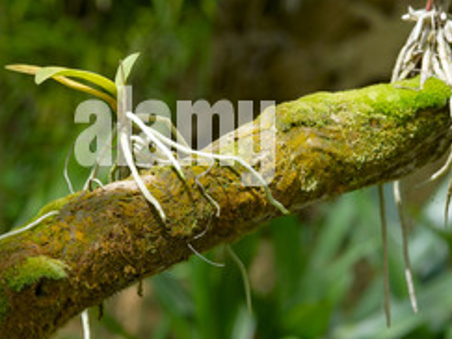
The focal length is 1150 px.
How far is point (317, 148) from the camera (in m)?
0.539
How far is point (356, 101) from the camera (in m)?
0.556
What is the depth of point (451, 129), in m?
0.574
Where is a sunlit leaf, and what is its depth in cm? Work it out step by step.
Pixel: (71, 81)
Edge pixels: (8, 66), (114, 90)
Span in pixels = √((114 − 8)² + (90 − 66)²) = 109 px
Actual span ≈ 5.2 cm
Depth = focal length × actual span / span in pixels = 1150 × 5.2 / 109 = 54.9 cm
